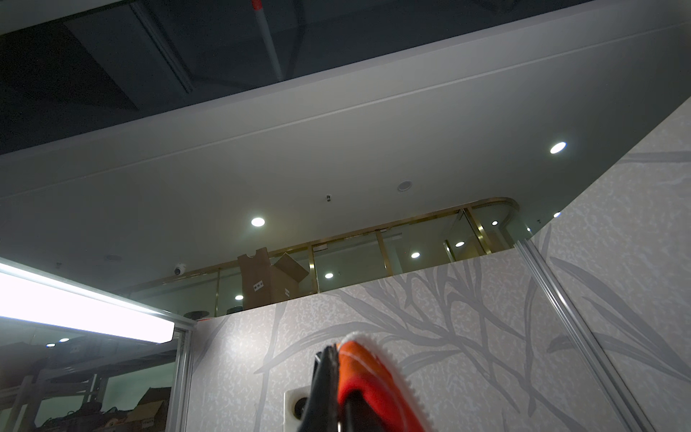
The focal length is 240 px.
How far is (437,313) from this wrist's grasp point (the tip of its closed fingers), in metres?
0.670

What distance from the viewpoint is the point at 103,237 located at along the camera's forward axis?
2014 millimetres

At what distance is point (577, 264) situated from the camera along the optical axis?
57.9cm

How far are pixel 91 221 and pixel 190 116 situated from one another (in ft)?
4.171

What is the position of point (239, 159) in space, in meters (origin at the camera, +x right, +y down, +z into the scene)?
(-0.659, -0.372, 1.654)

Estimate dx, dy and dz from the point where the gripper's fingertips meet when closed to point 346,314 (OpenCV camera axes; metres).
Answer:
(0.030, 0.209, 0.607)

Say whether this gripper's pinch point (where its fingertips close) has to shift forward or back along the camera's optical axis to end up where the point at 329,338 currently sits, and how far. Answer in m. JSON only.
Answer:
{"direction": "forward", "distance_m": 0.582}

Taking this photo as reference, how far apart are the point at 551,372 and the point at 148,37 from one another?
7.172 ft

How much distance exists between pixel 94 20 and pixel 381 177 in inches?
75.60

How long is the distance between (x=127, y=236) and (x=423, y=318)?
2.445 m

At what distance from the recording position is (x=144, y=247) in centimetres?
221.8

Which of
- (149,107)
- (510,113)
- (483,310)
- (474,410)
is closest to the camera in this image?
(474,410)

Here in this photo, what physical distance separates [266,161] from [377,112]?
2.652 feet

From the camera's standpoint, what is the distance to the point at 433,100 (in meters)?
1.572

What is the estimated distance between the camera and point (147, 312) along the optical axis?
0.560 m

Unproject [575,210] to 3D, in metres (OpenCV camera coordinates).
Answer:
(0.546, -0.016, 0.555)

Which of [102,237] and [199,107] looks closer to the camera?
[199,107]

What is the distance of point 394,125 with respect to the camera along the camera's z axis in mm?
1666

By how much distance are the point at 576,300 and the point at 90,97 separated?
2.794 metres

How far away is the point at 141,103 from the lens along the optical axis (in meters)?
1.601

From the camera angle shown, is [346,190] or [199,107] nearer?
[199,107]

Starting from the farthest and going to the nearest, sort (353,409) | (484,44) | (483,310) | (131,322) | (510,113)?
(510,113) > (484,44) > (483,310) > (131,322) > (353,409)

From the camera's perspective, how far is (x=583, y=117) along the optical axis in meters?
1.922

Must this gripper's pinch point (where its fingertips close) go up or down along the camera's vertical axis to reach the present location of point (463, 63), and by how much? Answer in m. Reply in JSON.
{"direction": "up", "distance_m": 0.888}

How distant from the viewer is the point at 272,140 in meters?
1.584

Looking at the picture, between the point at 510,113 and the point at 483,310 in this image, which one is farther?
the point at 510,113

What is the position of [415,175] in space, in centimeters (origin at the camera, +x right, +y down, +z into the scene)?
(68.5, -34.9, 212.7)
